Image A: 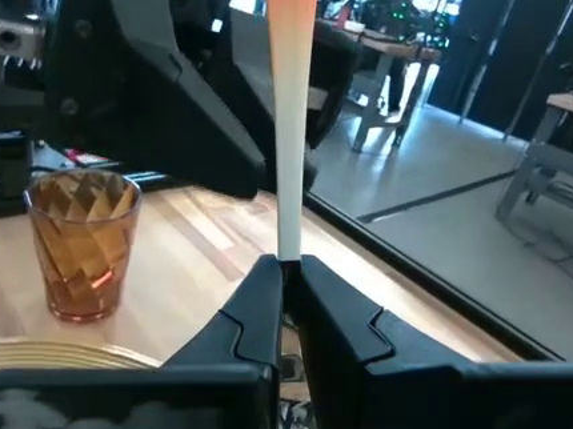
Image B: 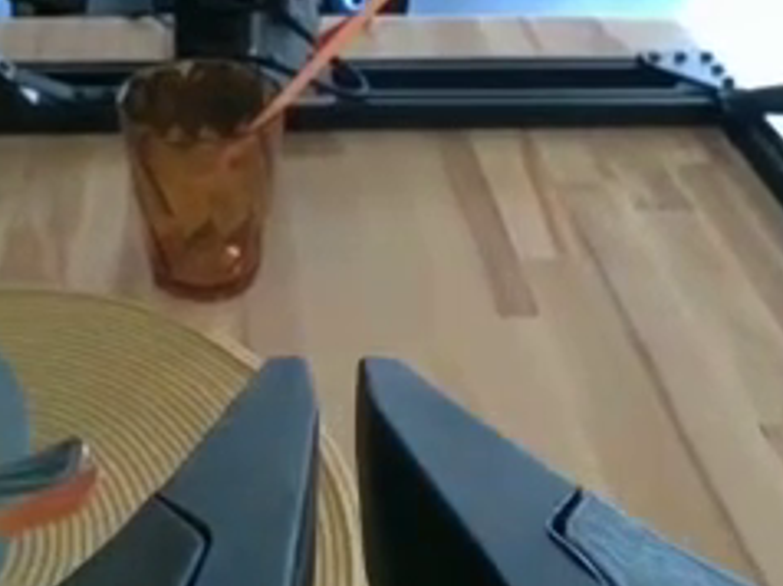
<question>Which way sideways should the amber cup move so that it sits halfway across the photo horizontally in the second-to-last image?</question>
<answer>Right.</answer>
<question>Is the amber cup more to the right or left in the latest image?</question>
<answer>Left.</answer>
